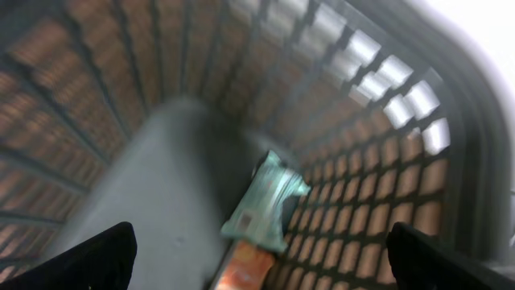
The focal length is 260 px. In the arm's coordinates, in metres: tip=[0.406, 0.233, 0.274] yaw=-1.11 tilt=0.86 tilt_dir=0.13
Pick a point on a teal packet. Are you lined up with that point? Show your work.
Teal packet: pixel (253, 225)
Where the gripper would land if it went straight down: (185, 237)
Offset right in the picture ≈ 0.078 m
Offset up in the picture ≈ 0.016 m
Picture right, in the arm's axes = (cos(yaw), sin(yaw)) = (cos(-1.11), sin(-1.11)) = (0.445, -0.896)
Picture up, in the arm's axes = (-sin(yaw), cos(yaw)) = (0.896, 0.445)
Move = offset right · picture right + offset up · picture up = 0.078 · (0.445, -0.896) + 0.016 · (0.896, 0.445) = (0.049, -0.063) m
Target = tip + move = (0.406, 0.233) + (0.049, -0.063) = (0.455, 0.170) m
Length of the move = √(0.049² + (-0.063)²) = 0.080 m
Lined up (within 0.02 m)? 0.080 ≥ 0.02, so no
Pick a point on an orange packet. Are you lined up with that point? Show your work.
Orange packet: pixel (251, 262)
Where the gripper would land if it went straight down: (185, 237)
Offset right in the picture ≈ 0.077 m
Offset up in the picture ≈ -0.027 m
Picture right, in the arm's axes = (cos(yaw), sin(yaw)) = (cos(-1.11), sin(-1.11)) = (0.445, -0.896)
Picture up, in the arm's axes = (-sin(yaw), cos(yaw)) = (0.896, 0.445)
Move = offset right · picture right + offset up · picture up = 0.077 · (0.445, -0.896) + (-0.027) · (0.896, 0.445) = (0.010, -0.081) m
Target = tip + move = (0.406, 0.233) + (0.010, -0.081) = (0.416, 0.152) m
Length of the move = √(0.010² + (-0.081)²) = 0.082 m
Lined up (within 0.02 m)? 0.082 ≥ 0.02, so no
